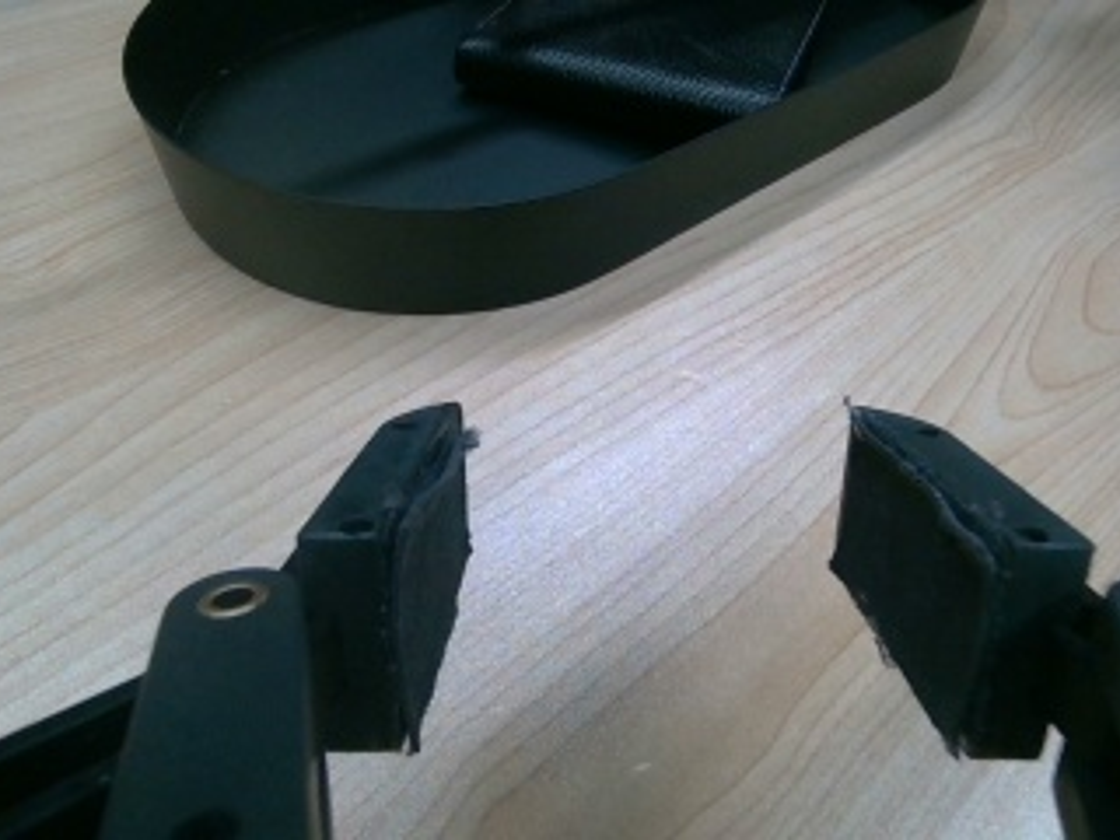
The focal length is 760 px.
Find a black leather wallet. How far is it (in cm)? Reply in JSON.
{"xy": [656, 64], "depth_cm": 21.9}
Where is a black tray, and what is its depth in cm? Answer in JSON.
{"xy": [512, 222], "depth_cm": 16.6}
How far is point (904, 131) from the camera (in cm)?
24.4
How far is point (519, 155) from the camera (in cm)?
22.0
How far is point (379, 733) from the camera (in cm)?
7.3
